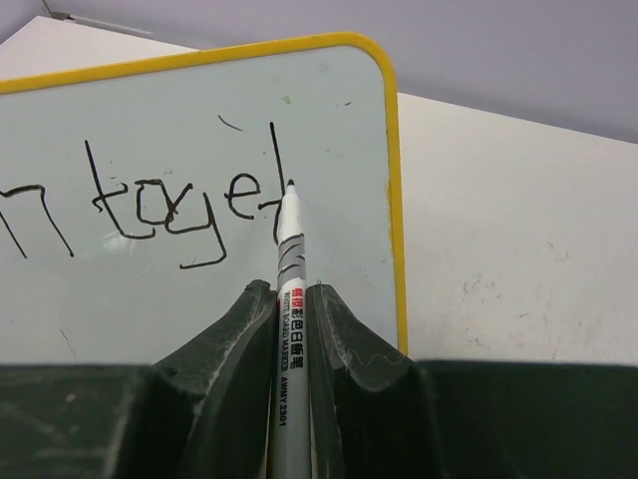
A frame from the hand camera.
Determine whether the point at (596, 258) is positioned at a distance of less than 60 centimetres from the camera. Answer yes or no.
yes
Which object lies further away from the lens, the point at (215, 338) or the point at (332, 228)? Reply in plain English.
That would be the point at (332, 228).
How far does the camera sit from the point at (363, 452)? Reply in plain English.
Looks like 5.2 centimetres.
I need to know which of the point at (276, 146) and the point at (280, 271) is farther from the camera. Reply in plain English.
The point at (276, 146) is more distant.
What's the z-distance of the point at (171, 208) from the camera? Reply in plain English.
About 21.1 centimetres.
